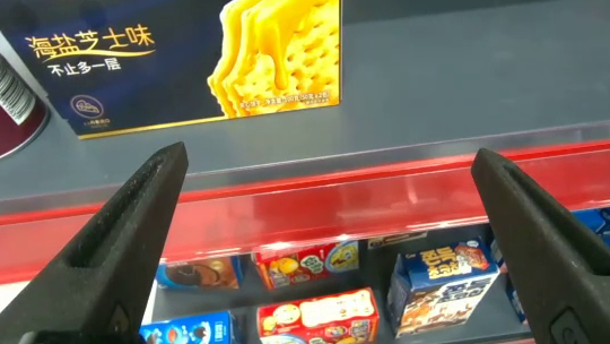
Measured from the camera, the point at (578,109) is 214 mm away.
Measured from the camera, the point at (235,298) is 536 mm away.
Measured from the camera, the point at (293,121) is 215 mm away.
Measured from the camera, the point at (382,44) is 258 mm away.
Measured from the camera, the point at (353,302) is 455 mm away.
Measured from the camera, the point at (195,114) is 213 mm away.
